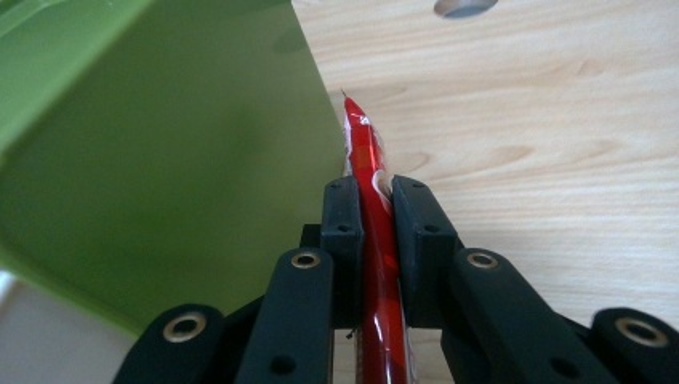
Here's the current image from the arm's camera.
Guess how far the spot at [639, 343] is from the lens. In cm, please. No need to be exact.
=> 5 cm
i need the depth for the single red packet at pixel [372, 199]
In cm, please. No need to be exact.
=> 10 cm
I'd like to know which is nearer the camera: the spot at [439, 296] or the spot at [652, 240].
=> The spot at [439, 296]
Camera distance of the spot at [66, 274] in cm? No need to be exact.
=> 6 cm
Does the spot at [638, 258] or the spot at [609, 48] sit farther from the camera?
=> The spot at [609, 48]
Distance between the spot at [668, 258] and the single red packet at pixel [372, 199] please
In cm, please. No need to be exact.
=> 12 cm
